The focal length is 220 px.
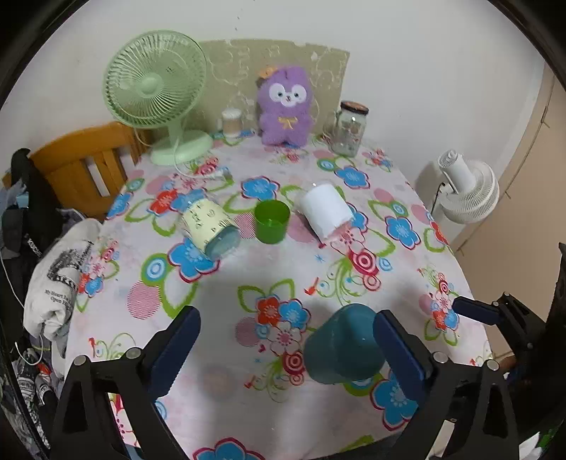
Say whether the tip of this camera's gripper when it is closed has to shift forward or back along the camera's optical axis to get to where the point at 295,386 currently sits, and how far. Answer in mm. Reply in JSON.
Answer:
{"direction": "forward", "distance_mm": 82}

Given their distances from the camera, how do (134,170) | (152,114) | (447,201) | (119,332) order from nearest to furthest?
(119,332) → (152,114) → (134,170) → (447,201)

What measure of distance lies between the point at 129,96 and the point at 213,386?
48.9 cm

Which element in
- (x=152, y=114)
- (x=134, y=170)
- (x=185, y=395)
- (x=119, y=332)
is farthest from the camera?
(x=134, y=170)

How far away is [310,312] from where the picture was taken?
0.27 metres

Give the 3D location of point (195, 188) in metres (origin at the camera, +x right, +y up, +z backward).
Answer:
(-0.178, 0.116, -0.397)

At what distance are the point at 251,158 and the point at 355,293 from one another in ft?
1.23

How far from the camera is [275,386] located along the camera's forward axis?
0.21m

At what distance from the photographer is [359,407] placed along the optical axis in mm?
197

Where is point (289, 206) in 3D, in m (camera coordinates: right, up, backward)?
(0.007, 0.073, -0.386)

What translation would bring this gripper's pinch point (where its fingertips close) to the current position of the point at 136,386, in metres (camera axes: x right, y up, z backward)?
(-0.050, -0.012, 0.082)

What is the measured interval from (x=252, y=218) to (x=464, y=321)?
1.381 ft

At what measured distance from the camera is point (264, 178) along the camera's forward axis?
0.43 m

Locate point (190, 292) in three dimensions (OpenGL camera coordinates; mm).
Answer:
(-129, -61, -270)

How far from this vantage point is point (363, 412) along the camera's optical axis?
193 mm

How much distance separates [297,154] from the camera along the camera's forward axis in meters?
0.51

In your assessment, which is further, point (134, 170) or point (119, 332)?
point (134, 170)

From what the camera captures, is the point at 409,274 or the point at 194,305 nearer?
the point at 194,305

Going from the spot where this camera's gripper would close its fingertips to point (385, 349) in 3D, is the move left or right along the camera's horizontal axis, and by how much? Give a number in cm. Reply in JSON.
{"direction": "right", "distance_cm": 5.2}

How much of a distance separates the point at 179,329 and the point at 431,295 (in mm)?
364

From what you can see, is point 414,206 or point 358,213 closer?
point 358,213

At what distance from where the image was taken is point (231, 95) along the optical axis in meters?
0.48

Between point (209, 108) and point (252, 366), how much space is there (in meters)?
0.62

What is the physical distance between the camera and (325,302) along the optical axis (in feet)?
0.92

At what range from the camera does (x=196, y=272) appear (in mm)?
289

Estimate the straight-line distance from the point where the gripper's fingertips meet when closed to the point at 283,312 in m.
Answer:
0.15

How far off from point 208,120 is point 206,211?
0.43m
